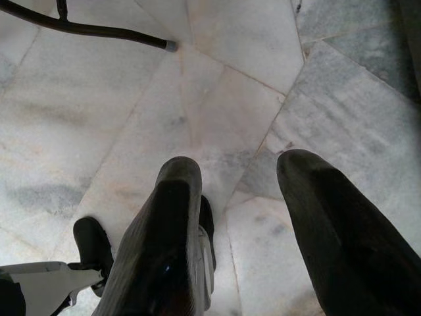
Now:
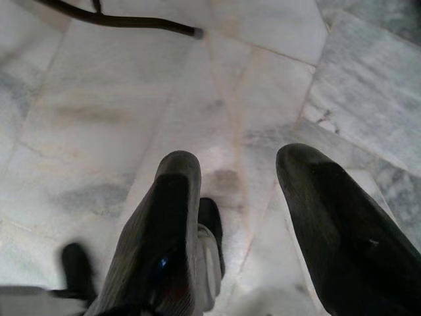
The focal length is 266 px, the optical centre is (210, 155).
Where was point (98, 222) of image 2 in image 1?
[50, 220]
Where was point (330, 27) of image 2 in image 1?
[307, 56]
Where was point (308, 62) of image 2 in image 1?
[279, 90]
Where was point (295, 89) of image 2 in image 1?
[261, 116]
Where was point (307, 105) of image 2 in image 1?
[270, 134]
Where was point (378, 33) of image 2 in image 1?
[355, 70]
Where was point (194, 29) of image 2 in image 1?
[166, 42]
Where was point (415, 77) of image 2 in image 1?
[385, 120]
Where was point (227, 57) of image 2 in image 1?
[198, 74]
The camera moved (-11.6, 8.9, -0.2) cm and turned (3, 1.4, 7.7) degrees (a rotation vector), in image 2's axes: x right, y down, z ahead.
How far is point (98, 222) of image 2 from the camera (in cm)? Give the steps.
Same point in image 1: (50, 220)
Lens distortion: small
With the camera's turn undone = (50, 220) rotated by (-3, -1.4, -7.7) degrees = (50, 258)
Disparity in x = 50 - 98 = -48 px
Pixels from centre = 50 - 210 = -160 px
Depth = (focal length * move right - pixels from centre * move ahead) / disparity = (266 * (-11.6) - (-160) * (-0.2)) / (-48) = (-3085.6 - 32) / (-48) = -3117.6 / (-48) = 65.0 cm
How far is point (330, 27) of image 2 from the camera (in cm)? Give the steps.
Same point in image 1: (307, 56)
Lens distortion: small
With the camera's turn undone = (307, 56) rotated by (-3, -1.4, -7.7) degrees = (285, 61)
Disparity in x = 285 - 330 = -45 px
Pixels from centre = 285 - 210 = 75 px
Depth = (focal length * move right - pixels from centre * move ahead) / disparity = (266 * (-11.6) - 75 * (-0.2)) / (-45) = (-3085.6 - (-15)) / (-45) = -3070.6 / (-45) = 68.2 cm
